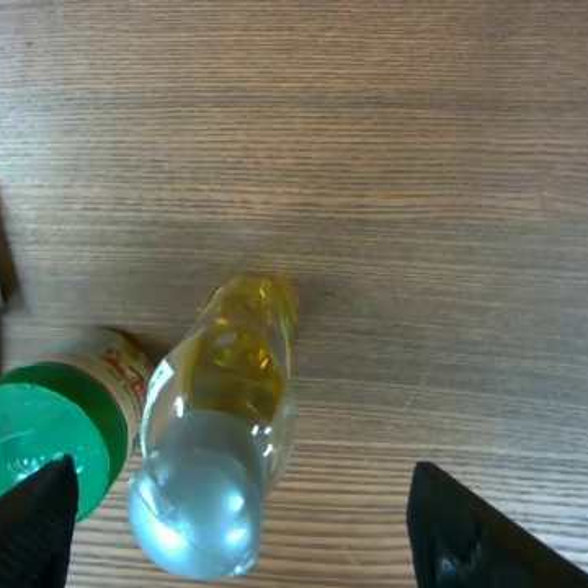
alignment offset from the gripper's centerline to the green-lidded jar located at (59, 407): left by 7.0cm and down by 5.3cm
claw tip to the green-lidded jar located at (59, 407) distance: 12.8cm
